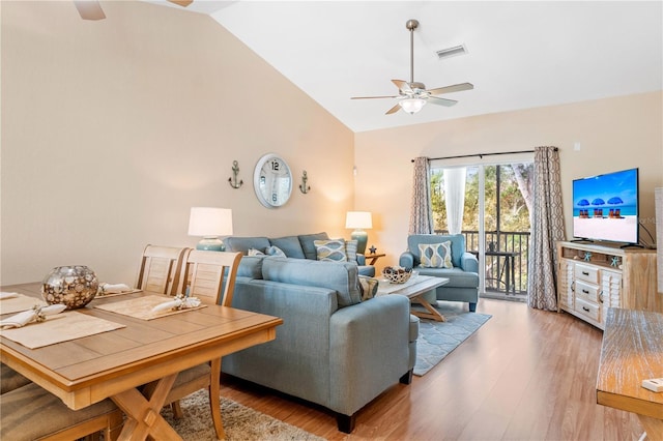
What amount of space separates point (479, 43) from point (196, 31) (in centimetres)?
306

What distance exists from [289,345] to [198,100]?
299 centimetres

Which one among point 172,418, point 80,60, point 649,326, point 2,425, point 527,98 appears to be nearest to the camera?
point 2,425

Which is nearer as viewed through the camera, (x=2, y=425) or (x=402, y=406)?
(x=2, y=425)

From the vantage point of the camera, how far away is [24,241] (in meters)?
2.77

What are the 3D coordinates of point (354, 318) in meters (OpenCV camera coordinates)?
(0.13, 0.56, 2.10)

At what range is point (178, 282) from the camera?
7.64ft

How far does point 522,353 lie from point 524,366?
334 mm

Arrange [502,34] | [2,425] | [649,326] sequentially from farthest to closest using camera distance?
[502,34] > [649,326] > [2,425]

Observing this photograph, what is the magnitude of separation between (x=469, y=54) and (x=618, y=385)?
3887 millimetres

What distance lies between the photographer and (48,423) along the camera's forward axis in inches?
52.6

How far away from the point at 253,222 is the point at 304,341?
278 cm

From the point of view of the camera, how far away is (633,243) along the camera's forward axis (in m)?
3.73

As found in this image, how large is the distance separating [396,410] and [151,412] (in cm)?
150

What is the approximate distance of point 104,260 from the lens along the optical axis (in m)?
3.24

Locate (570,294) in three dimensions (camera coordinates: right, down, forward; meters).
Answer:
(2.89, 0.90, 4.47)

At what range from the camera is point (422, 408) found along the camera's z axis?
2367mm

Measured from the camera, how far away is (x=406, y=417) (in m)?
2.26

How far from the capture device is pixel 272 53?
4727 millimetres

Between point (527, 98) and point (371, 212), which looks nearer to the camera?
point (527, 98)

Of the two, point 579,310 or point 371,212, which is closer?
point 579,310

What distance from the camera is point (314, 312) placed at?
218cm

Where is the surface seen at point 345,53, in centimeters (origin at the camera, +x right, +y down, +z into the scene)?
(17, -202, 446)
